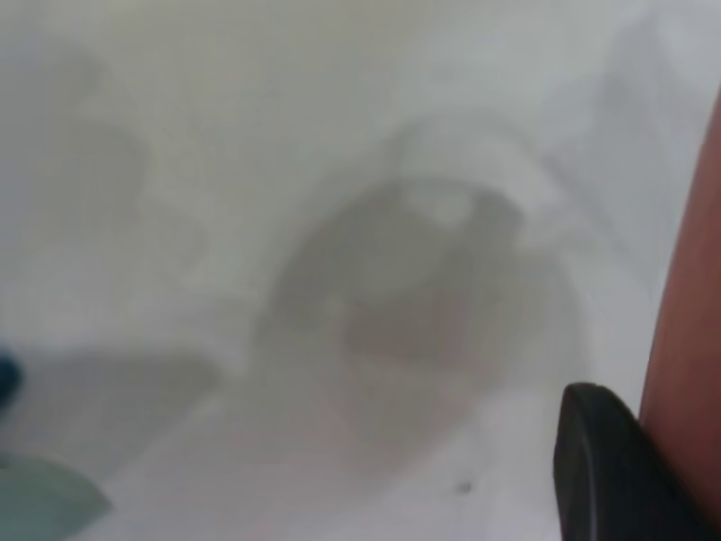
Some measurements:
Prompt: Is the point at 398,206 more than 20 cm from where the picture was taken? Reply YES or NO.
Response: YES

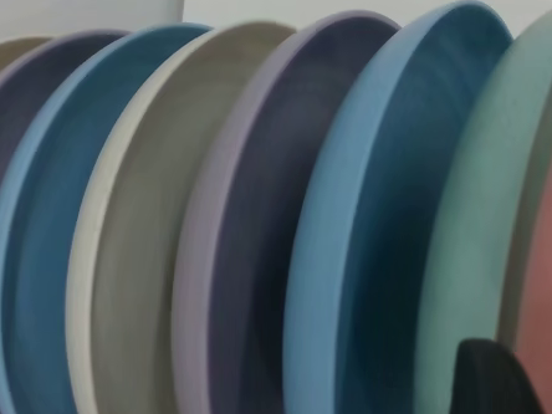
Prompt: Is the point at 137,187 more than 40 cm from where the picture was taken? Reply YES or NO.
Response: NO

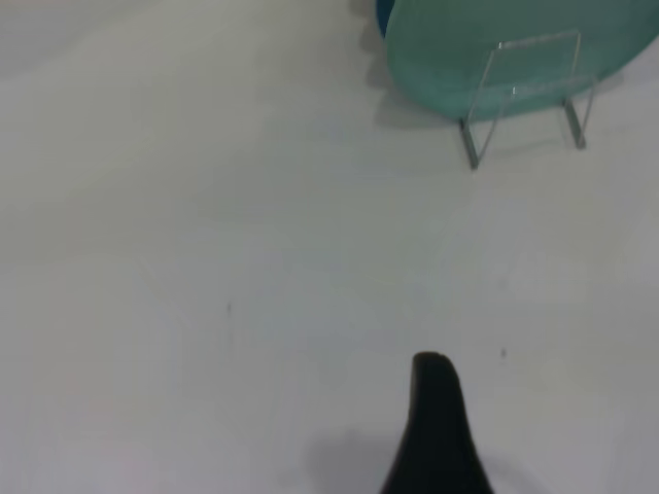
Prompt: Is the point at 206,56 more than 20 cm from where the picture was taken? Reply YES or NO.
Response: YES

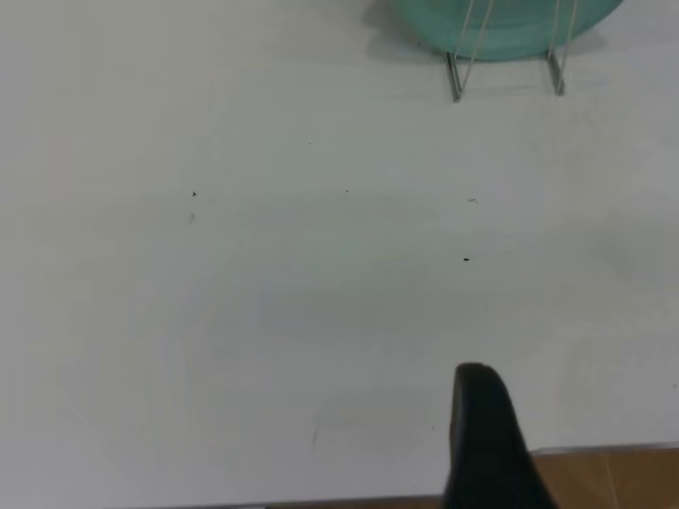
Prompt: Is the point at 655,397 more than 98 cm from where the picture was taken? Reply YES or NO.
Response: NO

